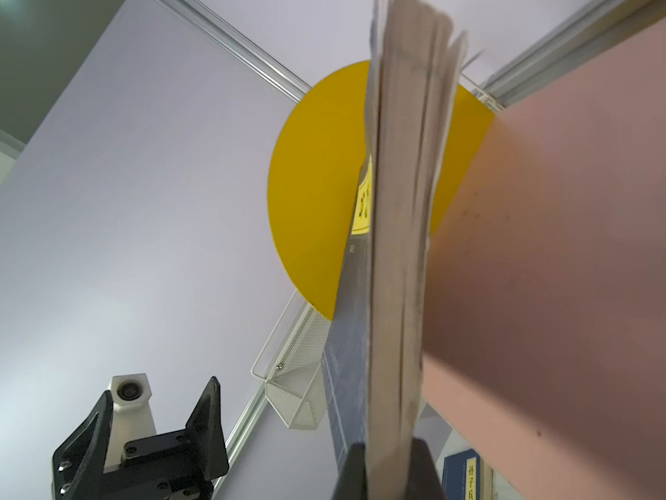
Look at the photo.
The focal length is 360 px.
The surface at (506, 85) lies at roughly 0.343 m from the camera.
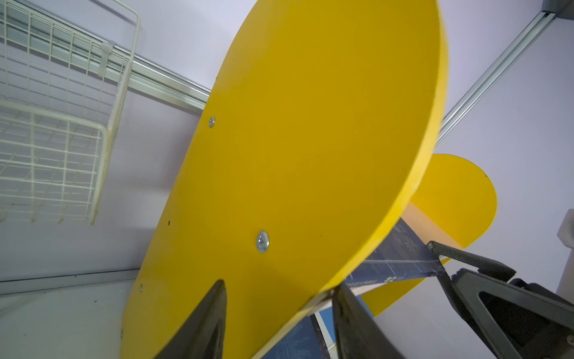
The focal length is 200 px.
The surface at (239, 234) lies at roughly 0.125 m from the camera.
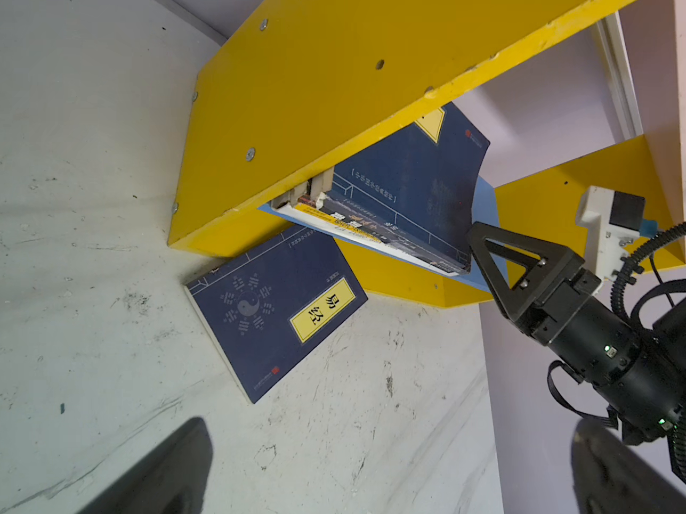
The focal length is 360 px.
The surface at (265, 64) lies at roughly 0.309 m from the camera.
